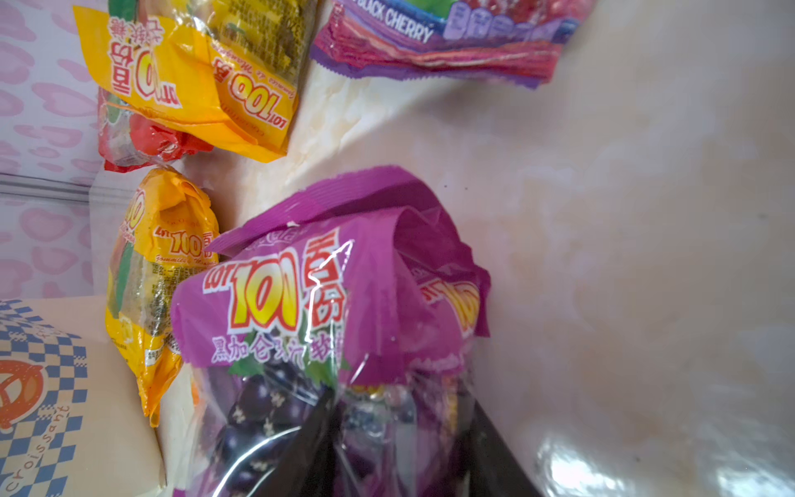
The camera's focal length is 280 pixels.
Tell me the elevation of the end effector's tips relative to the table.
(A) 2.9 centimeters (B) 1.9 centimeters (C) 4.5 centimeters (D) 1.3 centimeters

(C) 4.5 centimeters

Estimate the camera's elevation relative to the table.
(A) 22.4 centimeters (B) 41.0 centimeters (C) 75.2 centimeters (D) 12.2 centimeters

(D) 12.2 centimeters

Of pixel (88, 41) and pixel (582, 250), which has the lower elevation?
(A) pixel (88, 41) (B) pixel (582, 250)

(B) pixel (582, 250)

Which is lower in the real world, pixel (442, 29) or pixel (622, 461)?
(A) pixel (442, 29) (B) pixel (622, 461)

(B) pixel (622, 461)

